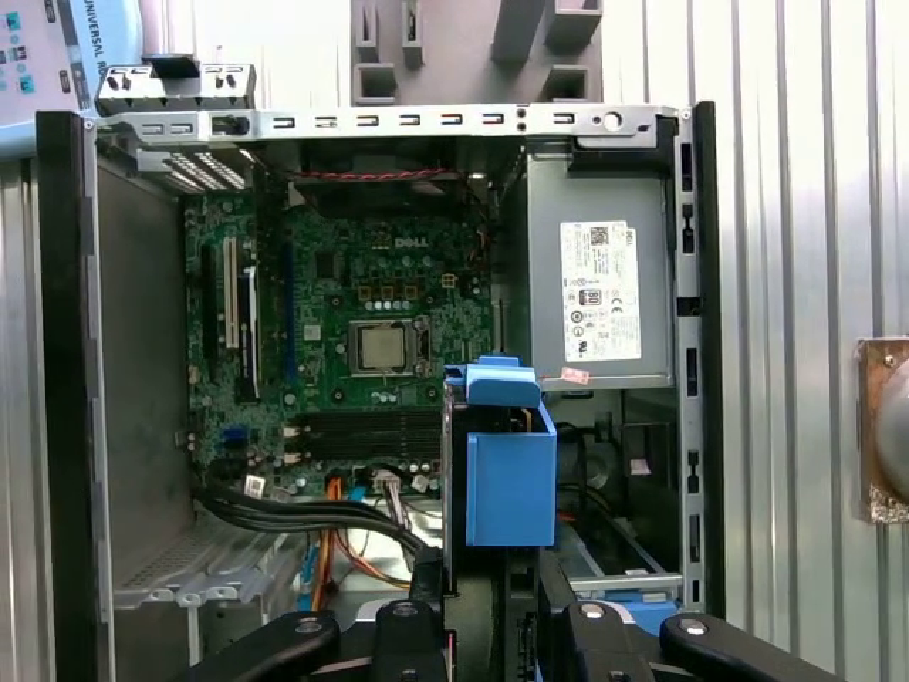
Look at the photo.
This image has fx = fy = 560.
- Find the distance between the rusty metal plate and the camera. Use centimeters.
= 46.8
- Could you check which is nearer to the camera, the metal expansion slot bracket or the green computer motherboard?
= metal expansion slot bracket
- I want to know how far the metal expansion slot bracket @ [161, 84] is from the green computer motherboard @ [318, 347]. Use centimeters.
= 20.7
